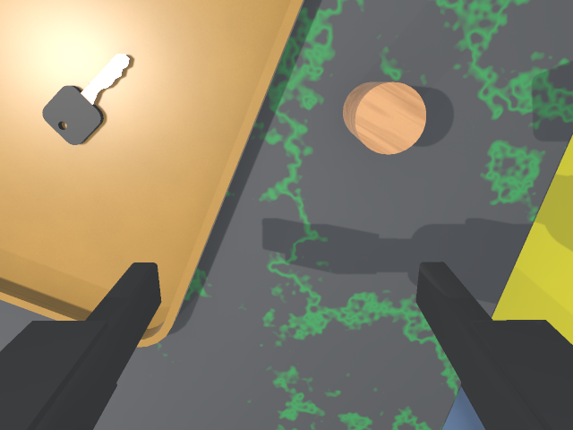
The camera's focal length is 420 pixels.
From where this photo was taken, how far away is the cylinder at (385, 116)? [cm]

About 16 cm.

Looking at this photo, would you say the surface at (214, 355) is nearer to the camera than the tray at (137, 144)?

Nope.

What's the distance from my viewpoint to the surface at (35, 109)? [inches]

About 8 in.

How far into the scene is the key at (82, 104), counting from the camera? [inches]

About 8 in.

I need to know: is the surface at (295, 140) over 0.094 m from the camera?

Yep.

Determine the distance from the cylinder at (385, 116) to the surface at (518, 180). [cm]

About 9 cm.

